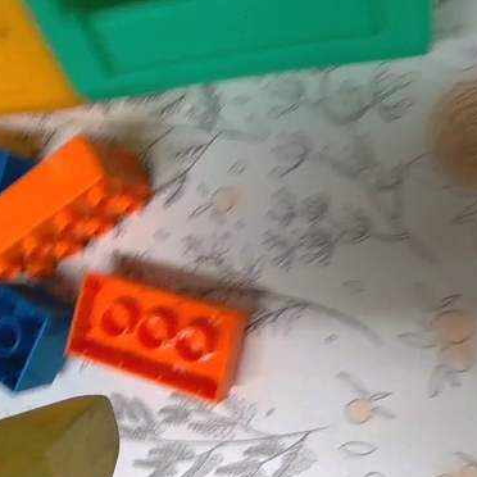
the blue brick at (10, 335) offset from gripper (L/R):
11.1 centimetres left
the red-orange brick at (155, 335) left-right relation to gripper:
left
the blue brick at (10, 335) distance along gripper axis:
8.4 centimetres
the red-orange brick at (155, 335) forward offset from the jaw tips along the tool axis:
7.8 centimetres
